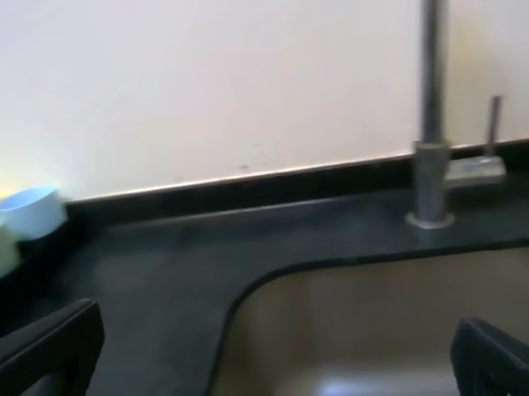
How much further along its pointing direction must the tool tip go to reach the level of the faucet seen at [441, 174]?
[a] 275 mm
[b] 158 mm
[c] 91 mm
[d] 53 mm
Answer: a
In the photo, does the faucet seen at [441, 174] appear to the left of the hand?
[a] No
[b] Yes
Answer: a
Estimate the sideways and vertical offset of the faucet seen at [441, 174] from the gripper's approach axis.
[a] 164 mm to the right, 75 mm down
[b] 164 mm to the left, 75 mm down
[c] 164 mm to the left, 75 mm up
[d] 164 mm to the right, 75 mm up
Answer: a
